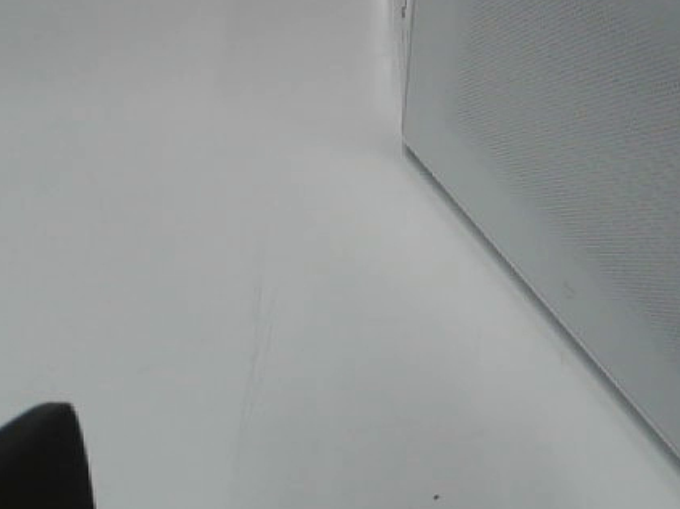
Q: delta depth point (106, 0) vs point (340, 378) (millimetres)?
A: 246 mm
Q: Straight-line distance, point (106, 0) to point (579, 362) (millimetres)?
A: 482 mm
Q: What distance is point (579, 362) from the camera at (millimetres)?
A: 429 mm
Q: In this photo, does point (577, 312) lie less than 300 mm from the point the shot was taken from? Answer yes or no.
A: No
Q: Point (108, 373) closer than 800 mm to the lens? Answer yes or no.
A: Yes
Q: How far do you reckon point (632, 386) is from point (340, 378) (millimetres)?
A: 153 mm
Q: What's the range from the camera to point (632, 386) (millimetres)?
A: 404 mm
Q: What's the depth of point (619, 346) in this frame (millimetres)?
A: 401 mm
